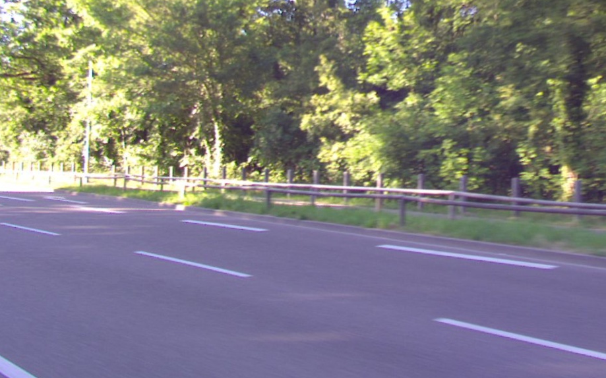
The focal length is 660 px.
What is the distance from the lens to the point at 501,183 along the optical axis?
61.8 ft

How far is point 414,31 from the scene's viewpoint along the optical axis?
77.5 ft

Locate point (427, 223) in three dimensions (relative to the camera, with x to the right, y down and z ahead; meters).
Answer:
(2.25, 0.61, 11.73)

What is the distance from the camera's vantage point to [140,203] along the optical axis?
21276 mm

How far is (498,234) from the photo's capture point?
1005 cm

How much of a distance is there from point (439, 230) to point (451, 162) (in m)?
6.85

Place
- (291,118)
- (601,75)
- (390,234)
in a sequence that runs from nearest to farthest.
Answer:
(390,234)
(601,75)
(291,118)

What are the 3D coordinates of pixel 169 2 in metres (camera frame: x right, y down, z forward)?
(-4.99, -6.94, 25.73)

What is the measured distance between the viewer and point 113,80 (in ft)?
93.6

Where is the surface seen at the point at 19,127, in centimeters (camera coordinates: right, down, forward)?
(-2131, -471, 5418)

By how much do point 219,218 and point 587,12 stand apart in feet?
30.8

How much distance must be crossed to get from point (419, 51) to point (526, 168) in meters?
5.88

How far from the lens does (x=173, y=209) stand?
19127mm

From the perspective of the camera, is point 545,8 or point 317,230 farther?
point 545,8

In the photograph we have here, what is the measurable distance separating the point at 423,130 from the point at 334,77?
15.7ft

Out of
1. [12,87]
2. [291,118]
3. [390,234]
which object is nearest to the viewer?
[390,234]

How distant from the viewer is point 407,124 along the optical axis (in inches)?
768

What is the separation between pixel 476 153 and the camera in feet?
61.9

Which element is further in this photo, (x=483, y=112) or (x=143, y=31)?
(x=143, y=31)

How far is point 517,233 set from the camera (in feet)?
31.8

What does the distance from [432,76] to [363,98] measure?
138 inches

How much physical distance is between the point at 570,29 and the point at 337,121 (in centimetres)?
1034

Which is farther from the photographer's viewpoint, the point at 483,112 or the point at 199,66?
the point at 199,66
